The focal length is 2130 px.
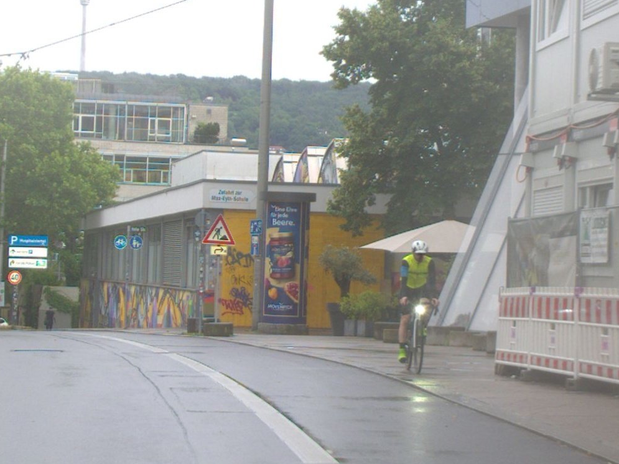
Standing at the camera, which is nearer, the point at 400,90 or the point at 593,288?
the point at 593,288

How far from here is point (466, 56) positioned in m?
60.7

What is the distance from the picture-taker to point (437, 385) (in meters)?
23.6

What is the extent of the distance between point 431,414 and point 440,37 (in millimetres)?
42399

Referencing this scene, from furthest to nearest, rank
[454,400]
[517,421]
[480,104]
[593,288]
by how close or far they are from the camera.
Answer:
[480,104] > [593,288] > [454,400] > [517,421]

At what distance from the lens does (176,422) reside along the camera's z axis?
58.5ft

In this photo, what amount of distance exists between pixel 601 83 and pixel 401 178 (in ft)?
126

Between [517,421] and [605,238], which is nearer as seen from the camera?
[517,421]

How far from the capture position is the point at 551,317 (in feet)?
83.9

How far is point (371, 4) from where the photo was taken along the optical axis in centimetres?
6159

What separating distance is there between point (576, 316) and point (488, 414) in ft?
17.8

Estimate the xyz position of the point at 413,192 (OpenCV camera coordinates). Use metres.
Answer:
(3.04, -1.14, 62.45)

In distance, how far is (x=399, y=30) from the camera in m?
61.4

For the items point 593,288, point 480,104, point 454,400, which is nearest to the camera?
point 454,400

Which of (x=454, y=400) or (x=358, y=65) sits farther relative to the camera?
(x=358, y=65)

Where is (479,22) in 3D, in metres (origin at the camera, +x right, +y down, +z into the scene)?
(5.01, -6.12, 63.15)

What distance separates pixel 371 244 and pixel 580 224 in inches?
1247

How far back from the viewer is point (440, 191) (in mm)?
61738

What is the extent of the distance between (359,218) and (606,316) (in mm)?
39820

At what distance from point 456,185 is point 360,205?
9.52 feet

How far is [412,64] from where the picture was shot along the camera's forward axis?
6179 centimetres

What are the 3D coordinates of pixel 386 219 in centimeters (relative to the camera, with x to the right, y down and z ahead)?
(243, -40, 6721)

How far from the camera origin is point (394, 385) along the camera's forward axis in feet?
77.2
